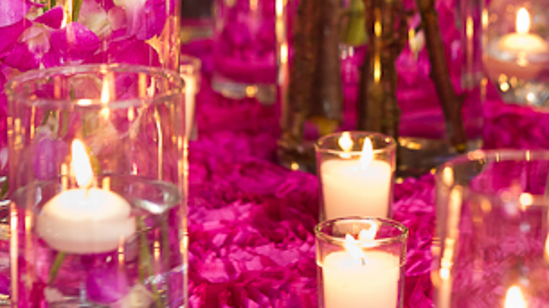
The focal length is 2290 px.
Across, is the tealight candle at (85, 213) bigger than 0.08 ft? yes
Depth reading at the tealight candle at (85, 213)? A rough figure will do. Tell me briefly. The tealight candle at (85, 213) sits about 4 ft away.
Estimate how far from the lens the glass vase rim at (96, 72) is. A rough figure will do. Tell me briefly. Roughly 4 ft from the viewpoint.
